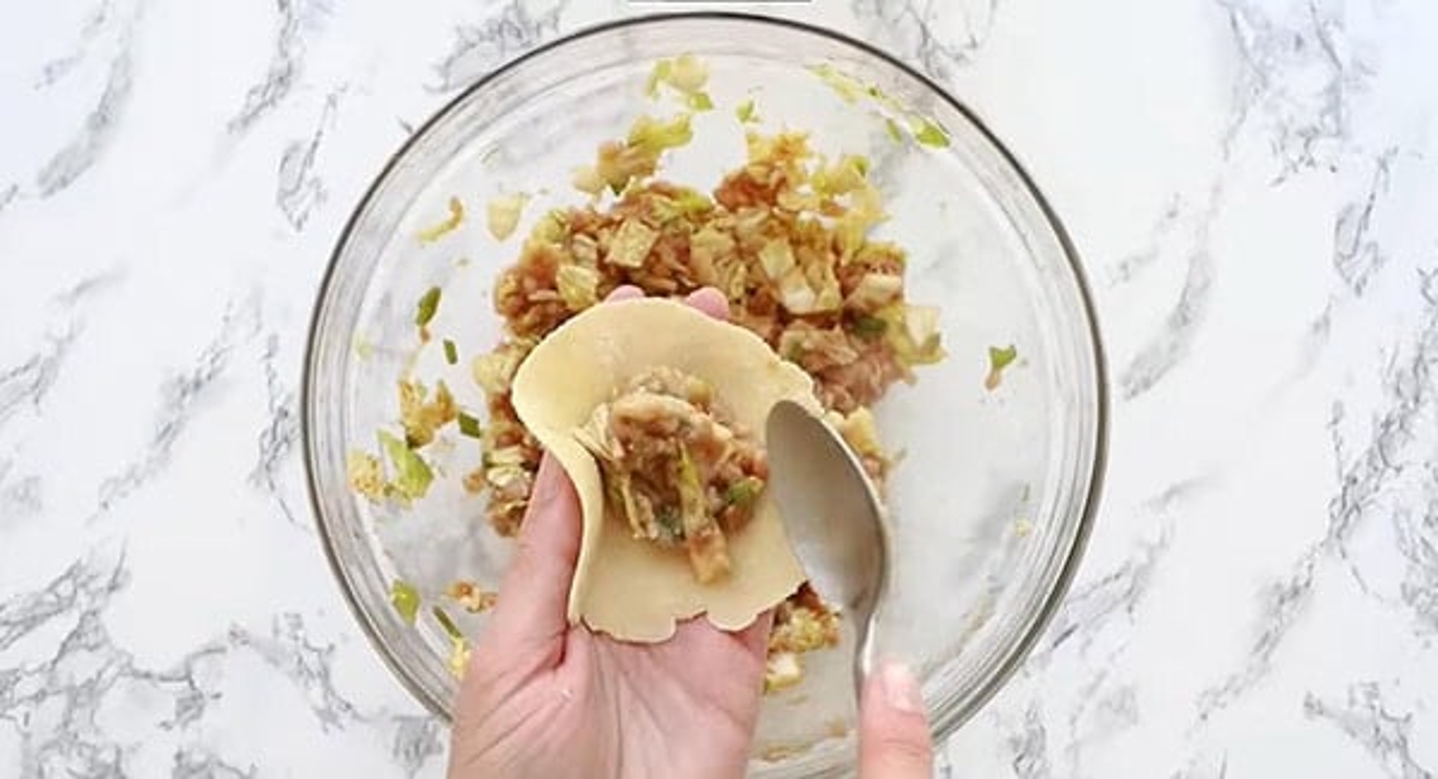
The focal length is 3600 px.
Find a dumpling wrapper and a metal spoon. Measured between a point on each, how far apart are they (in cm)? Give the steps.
Dumpling wrapper: at (609, 545), depth ~ 106.1 cm
Metal spoon: at (830, 521), depth ~ 103.9 cm
Offset across the image ~ 6.5 cm
Depth offset = 106.1 - 103.9 = 2.2 cm
Straight-line distance = sqrt(offset across the image**2 + depth offset**2) = sqrt(6.5**2 + 2.2**2) = 6.9 cm
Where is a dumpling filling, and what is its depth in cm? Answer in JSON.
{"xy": [677, 466], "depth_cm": 105.3}
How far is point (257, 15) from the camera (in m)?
1.123
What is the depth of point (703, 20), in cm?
109.2
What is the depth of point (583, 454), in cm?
104.4
